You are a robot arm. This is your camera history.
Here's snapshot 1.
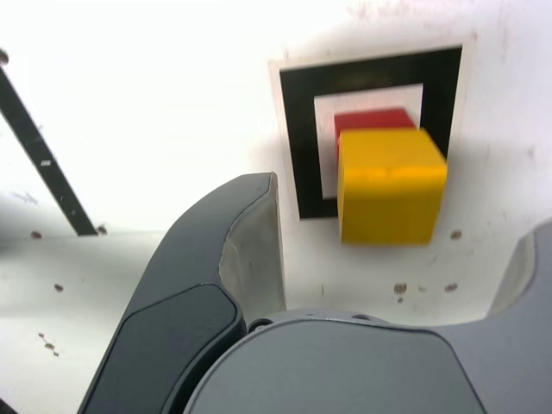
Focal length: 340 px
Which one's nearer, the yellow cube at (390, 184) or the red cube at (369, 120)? The yellow cube.
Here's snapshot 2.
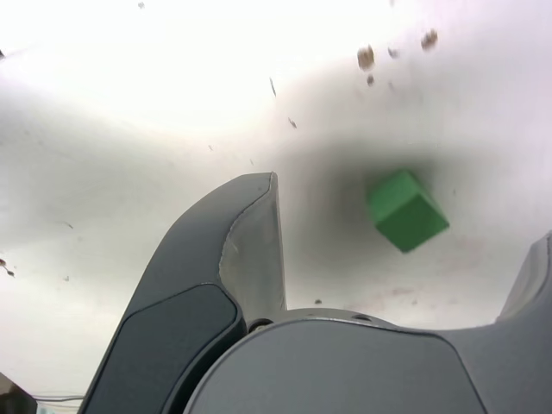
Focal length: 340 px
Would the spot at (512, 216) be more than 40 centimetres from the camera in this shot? No.
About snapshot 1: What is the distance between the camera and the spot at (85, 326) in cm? Around 35.8 centimetres.
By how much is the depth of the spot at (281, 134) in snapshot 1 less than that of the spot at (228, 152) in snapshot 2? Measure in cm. 4.9 centimetres.
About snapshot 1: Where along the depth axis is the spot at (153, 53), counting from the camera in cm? Around 19.3 centimetres.
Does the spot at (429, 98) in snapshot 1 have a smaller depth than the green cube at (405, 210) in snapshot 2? Yes.
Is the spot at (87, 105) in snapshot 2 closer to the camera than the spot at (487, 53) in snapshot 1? No.
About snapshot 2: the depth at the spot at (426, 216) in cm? Around 23.8 centimetres.
